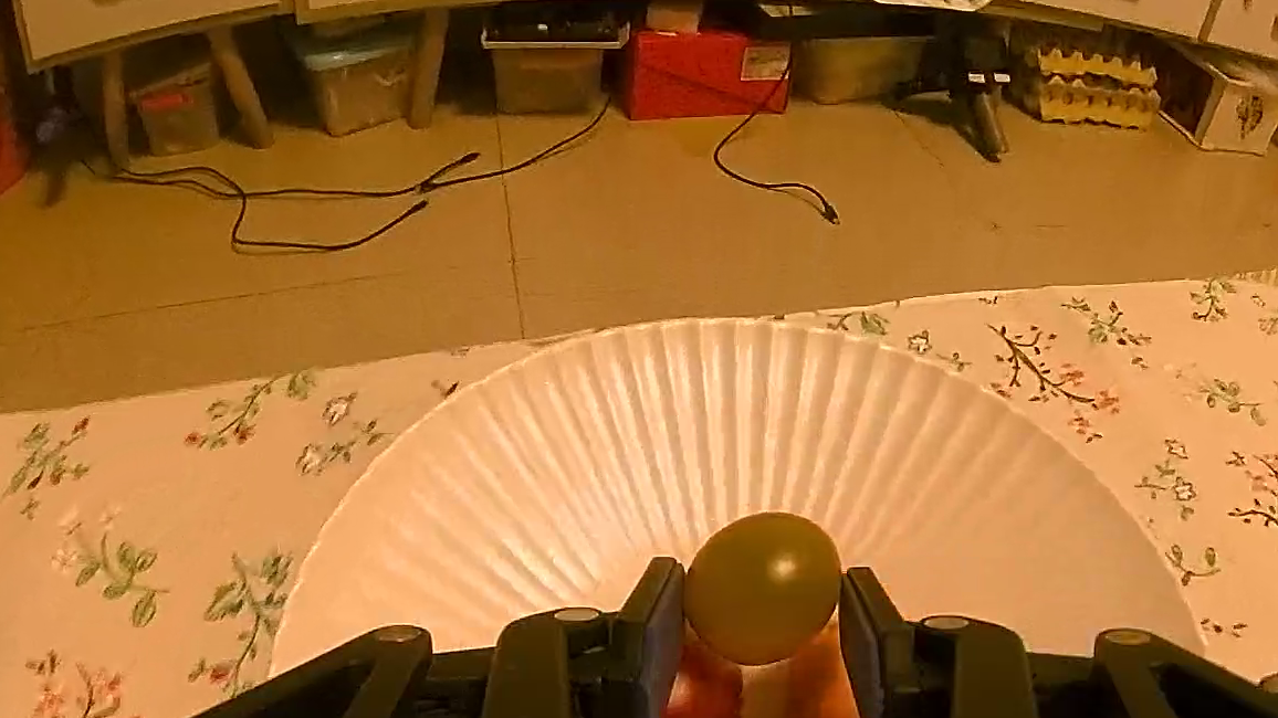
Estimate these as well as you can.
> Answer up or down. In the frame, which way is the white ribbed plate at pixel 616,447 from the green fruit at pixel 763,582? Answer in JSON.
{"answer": "up"}
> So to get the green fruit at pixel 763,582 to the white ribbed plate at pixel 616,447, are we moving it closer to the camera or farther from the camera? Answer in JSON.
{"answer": "farther"}
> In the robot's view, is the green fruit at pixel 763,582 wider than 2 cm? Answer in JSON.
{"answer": true}
